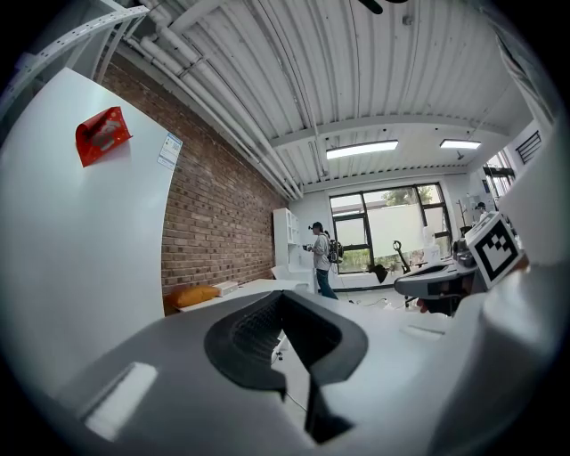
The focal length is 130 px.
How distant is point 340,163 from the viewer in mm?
2736

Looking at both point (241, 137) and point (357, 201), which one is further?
point (357, 201)

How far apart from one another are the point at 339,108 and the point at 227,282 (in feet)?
8.45

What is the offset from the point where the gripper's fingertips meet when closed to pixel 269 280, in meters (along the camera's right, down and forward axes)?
(-0.166, 0.663, 1.552)

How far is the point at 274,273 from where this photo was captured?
180.0 centimetres

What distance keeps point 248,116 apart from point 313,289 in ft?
8.88

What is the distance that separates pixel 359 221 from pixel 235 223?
329.4 centimetres

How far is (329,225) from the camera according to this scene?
3380mm

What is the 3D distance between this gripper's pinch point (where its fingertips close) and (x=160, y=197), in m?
0.45

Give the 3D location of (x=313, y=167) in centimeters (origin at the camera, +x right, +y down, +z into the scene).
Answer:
(72.8, -134.9, 291.2)

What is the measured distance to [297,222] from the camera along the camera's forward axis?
324.9 cm

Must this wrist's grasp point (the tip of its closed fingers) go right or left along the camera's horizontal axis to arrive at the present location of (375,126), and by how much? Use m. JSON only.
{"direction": "right", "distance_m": 1.337}

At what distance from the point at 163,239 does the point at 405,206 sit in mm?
4967

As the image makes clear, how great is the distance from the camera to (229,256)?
1.39 m

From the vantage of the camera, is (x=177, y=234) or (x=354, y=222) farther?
(x=354, y=222)

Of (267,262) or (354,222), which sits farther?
(354,222)

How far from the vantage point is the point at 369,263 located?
3116 millimetres

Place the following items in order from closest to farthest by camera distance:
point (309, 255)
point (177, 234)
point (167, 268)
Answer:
point (167, 268)
point (177, 234)
point (309, 255)

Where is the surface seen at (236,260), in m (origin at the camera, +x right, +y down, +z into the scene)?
(-0.526, 0.404, 1.492)

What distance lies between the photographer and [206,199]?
1.17 meters

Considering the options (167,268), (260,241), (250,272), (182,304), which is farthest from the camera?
(260,241)

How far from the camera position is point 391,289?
242.9cm

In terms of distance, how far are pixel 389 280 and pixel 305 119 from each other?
3.81 m

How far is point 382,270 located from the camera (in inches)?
108.31

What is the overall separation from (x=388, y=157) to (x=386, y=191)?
1.21m

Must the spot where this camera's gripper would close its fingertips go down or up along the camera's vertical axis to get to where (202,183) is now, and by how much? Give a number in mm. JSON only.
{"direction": "up", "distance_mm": 454}

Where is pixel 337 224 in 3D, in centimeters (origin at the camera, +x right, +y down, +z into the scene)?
(156.1, -3.2, 360.2)
